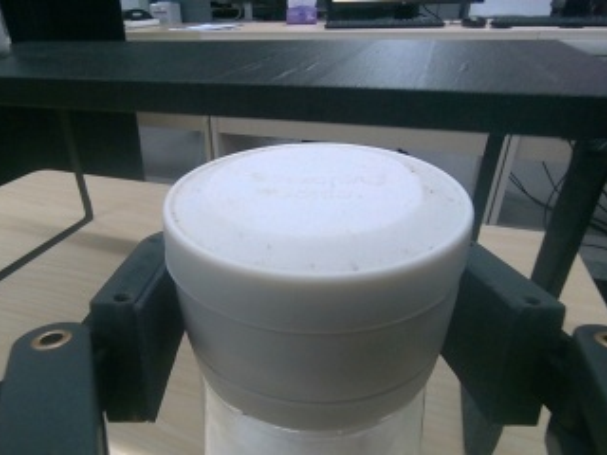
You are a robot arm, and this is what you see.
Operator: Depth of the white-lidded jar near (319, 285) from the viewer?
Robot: about 5.8 centimetres
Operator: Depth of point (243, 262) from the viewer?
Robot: about 6.0 centimetres
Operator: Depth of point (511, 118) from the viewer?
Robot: about 15.7 centimetres
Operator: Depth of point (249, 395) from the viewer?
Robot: about 7.1 centimetres
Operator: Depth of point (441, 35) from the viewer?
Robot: about 140.8 centimetres
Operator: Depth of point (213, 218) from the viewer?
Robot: about 6.9 centimetres
